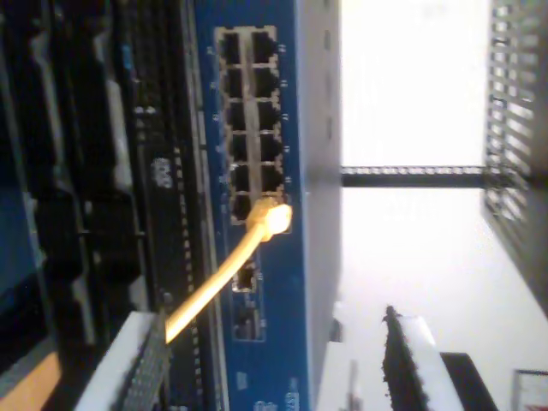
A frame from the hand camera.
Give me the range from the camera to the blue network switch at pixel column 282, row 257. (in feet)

Approximately 0.8 ft.

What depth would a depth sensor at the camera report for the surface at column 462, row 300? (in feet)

Estimated at 10.3 ft.

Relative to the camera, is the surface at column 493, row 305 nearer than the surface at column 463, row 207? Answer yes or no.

No.

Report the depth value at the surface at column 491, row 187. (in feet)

That's 1.9 ft.

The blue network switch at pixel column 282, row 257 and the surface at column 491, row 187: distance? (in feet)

Looks like 1.3 ft.

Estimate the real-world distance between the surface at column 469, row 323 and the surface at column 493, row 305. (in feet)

About 0.7 ft.

